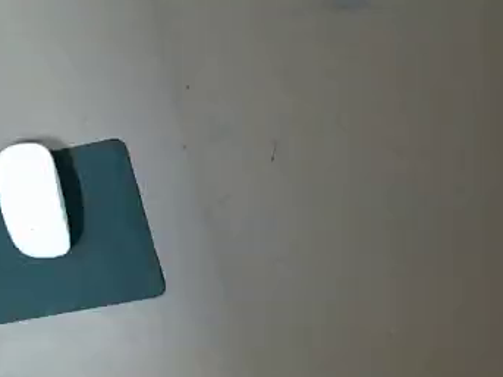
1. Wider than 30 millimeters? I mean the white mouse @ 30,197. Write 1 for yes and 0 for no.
1
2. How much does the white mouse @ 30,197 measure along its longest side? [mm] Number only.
110
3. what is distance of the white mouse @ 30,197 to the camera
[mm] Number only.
534
